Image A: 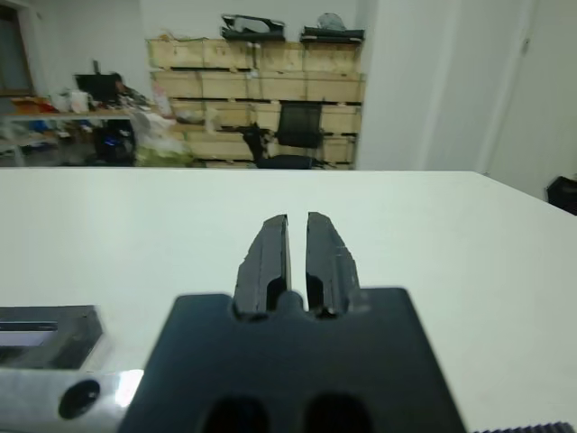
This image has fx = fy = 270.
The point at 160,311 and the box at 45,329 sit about 7 cm from each other.
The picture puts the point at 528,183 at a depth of 205 cm.
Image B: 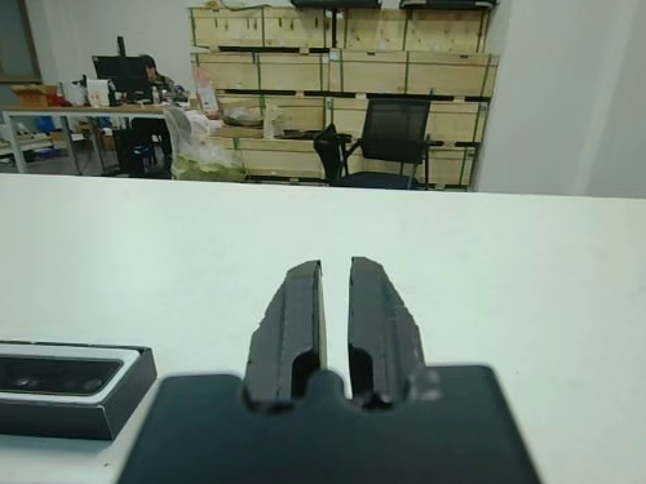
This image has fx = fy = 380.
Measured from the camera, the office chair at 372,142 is 254 cm away.
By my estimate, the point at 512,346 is 25 cm from the camera.
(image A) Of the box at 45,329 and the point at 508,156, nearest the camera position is the box at 45,329.
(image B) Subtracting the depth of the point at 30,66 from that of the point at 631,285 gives -539 cm.
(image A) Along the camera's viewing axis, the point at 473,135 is 247 cm out.
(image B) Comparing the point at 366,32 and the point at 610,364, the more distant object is the point at 366,32.
